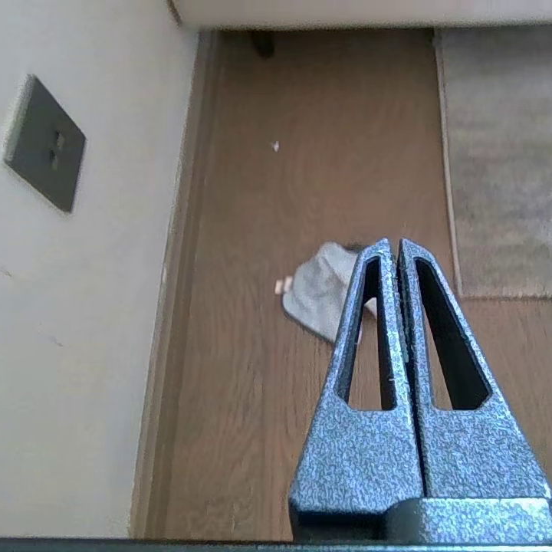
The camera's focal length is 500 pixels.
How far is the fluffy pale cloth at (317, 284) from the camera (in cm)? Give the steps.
Actual size ≈ 12.8 cm
Edge pixels: (306, 328), (328, 242)
Size in pixels = √((328 − 306)² + (328 − 242)²) = 89 px
Distance = focal length × actual size / size in pixels = 500 × 12.8 / 89 = 71.9 cm
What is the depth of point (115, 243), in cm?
54.7
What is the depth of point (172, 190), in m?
0.717
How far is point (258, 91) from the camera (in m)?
0.881
